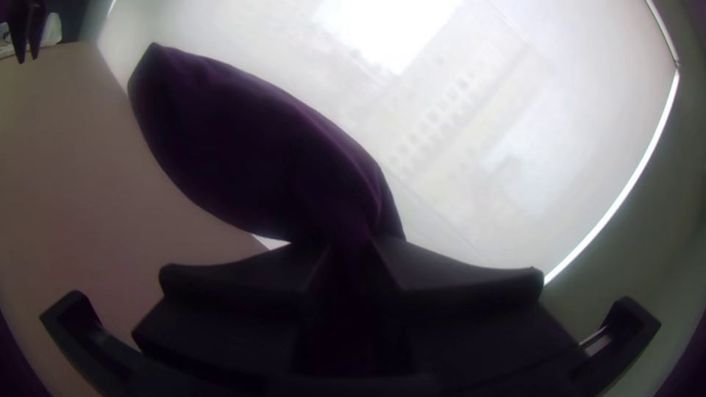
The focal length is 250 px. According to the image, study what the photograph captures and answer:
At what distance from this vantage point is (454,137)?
48.0 cm

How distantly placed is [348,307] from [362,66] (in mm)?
468

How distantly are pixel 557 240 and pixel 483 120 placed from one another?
1.278ft

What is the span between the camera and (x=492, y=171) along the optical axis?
1.571ft

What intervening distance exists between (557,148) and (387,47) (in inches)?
17.19

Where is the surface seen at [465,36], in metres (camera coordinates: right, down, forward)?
(0.225, -0.265, 0.422)

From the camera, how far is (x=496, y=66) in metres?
0.42

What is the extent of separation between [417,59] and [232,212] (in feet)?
1.52

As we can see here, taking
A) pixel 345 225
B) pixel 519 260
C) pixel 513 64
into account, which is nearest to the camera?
pixel 345 225

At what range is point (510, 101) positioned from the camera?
0.43 m

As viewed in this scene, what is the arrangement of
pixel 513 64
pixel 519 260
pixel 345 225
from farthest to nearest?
pixel 519 260
pixel 513 64
pixel 345 225

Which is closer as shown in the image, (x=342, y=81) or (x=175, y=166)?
(x=175, y=166)

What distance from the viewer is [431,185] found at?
51.5 cm

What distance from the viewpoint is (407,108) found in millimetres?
485

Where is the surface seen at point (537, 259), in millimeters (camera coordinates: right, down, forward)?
(484, 240, 501)

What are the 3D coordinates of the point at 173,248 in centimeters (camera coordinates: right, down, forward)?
(-27.4, 12.3, 29.9)

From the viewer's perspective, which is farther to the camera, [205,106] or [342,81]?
[342,81]

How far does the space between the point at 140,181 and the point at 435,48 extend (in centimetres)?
60.7

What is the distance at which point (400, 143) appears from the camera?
505mm

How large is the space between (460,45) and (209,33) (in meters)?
0.59

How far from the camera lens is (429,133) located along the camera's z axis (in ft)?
1.60

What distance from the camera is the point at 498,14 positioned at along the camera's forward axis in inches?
15.31

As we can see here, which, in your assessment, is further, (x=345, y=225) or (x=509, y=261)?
(x=509, y=261)
